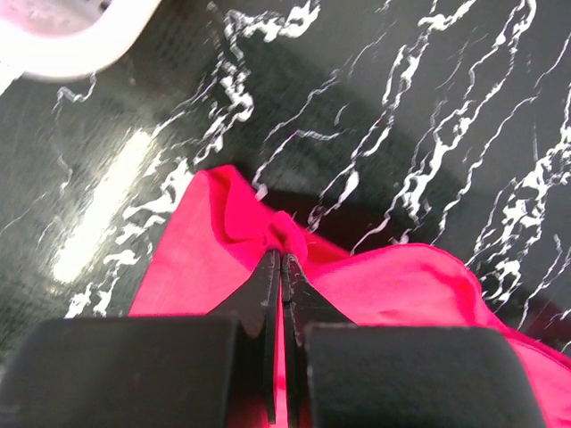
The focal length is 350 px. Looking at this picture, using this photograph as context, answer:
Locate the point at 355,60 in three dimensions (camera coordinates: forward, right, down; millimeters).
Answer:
(254, 50, -116)

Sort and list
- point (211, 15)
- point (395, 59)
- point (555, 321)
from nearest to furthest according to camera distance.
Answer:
point (211, 15), point (395, 59), point (555, 321)

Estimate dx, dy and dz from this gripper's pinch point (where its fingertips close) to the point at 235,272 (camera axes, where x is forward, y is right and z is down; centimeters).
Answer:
(10.7, -3.6, 2.1)

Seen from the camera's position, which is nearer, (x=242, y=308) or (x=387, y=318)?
(x=242, y=308)

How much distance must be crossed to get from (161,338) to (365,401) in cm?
2.0

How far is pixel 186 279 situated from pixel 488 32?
301 mm

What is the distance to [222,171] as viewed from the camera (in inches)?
9.85

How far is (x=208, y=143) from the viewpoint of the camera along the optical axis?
9.76 inches

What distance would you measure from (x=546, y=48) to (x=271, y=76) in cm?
22.9

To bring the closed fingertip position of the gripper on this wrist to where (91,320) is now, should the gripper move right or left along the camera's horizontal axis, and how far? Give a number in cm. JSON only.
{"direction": "left", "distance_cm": 1.8}

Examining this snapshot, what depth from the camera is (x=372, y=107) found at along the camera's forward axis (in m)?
0.26

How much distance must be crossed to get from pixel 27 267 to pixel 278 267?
0.715ft

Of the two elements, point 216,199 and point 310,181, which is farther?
point 310,181

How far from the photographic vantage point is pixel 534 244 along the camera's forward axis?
321 mm

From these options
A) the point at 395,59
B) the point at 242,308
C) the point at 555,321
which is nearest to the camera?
the point at 242,308

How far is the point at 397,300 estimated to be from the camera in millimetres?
260

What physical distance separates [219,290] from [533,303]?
30.3 centimetres

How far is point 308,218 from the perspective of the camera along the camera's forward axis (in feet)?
0.90

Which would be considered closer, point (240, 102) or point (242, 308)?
point (242, 308)

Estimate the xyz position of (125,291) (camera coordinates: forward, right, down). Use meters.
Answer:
(0.259, -0.121, 0.055)

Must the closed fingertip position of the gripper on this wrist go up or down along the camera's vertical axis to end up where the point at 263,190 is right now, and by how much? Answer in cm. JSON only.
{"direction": "up", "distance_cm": 4.0}

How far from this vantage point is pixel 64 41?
130mm

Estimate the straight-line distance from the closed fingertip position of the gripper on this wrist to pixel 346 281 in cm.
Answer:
9.9

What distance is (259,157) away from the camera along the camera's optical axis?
25.7 cm

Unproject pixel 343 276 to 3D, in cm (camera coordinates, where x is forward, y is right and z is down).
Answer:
(23.3, 3.8, 4.0)

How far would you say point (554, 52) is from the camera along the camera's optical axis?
283 mm

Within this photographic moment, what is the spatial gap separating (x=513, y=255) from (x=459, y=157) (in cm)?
11.3
